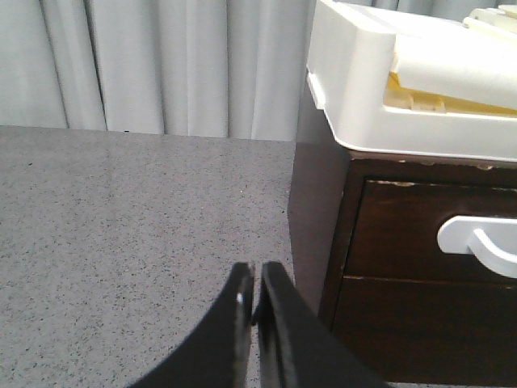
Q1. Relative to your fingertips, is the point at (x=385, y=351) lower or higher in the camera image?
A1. Lower.

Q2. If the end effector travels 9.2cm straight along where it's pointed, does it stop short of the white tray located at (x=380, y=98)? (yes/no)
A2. Yes.

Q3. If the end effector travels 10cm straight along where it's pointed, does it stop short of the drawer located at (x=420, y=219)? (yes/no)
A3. Yes.

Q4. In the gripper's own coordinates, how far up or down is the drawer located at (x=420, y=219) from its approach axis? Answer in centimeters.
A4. Down 4.9cm.

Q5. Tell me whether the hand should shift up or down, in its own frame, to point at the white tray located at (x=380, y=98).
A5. Up.

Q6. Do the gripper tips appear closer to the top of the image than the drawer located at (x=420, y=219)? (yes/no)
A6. No.

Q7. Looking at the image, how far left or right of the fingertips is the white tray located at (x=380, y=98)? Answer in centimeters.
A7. Right 7.7cm.

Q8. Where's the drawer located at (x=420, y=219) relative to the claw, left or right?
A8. Right.

